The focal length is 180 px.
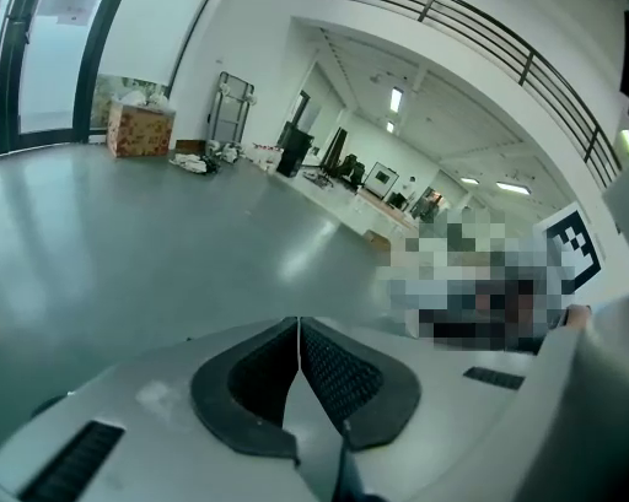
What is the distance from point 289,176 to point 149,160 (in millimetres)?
2938

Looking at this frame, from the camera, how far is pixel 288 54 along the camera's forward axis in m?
2.004

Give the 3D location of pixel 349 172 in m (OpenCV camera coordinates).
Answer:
(1.336, -2.876, 6.464)

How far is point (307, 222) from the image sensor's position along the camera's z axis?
2008mm

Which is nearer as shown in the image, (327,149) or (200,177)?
(200,177)

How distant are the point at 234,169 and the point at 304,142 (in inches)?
81.26

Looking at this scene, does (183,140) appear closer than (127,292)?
No

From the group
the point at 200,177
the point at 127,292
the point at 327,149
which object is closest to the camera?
the point at 127,292

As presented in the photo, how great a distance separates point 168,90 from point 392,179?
331.7 cm

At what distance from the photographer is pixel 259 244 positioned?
51.90 inches

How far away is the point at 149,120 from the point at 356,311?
2484 mm

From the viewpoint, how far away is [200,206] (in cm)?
126.2

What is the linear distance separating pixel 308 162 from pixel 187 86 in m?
4.963

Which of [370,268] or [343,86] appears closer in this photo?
[370,268]

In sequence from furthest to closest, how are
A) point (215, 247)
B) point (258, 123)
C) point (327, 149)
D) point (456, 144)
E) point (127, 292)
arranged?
1. point (327, 149)
2. point (456, 144)
3. point (258, 123)
4. point (215, 247)
5. point (127, 292)

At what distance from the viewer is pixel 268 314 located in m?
0.938

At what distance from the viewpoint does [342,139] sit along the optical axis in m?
6.133

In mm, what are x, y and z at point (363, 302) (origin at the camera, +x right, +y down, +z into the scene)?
(377, 403, 1434)

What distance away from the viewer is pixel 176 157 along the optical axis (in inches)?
58.52

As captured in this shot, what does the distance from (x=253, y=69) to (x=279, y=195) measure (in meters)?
1.916

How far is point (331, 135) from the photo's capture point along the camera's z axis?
6.242 metres

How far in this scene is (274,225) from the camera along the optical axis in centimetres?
162.3

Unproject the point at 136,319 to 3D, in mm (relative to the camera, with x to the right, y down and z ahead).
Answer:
(-692, 302, 544)
